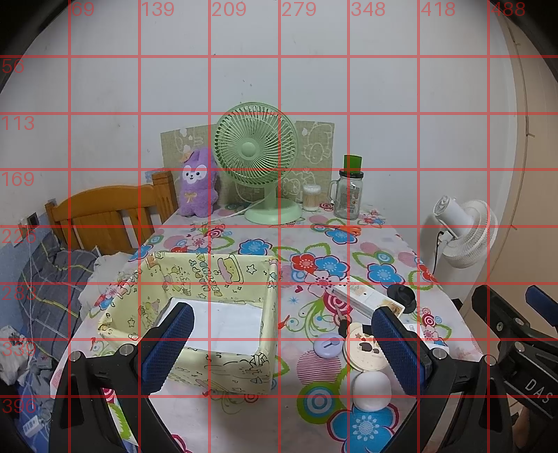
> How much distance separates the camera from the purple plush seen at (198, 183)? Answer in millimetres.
Approximately 614 mm.
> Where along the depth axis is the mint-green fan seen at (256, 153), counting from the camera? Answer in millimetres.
Close to 461 mm.
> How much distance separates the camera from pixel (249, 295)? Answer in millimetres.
316 mm, roughly.
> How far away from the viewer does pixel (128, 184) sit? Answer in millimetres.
Roughly 691 mm from the viewpoint.
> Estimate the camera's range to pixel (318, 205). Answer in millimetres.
Somewhere near 682 mm.
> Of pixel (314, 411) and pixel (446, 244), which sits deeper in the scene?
That would be pixel (446, 244).
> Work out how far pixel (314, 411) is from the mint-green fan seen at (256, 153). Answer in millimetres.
It's about 491 mm.
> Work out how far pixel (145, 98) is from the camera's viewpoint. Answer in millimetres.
526 mm.
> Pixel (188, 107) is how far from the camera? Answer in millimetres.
It's roughly 571 mm from the lens.
